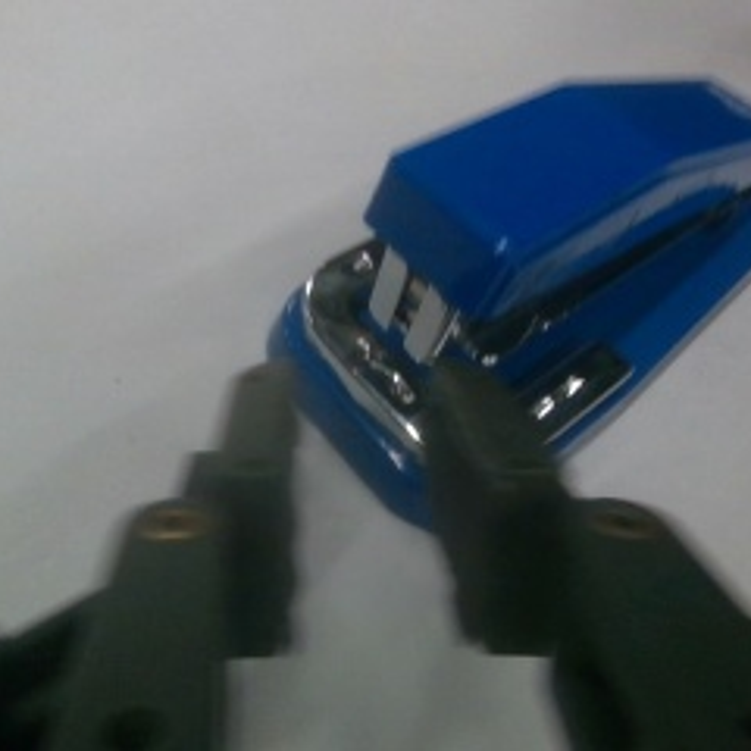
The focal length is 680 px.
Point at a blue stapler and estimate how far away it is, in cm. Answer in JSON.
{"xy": [577, 223], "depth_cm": 9.2}
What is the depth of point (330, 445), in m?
0.127
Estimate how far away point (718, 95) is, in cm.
13.5
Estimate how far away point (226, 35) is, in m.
0.200
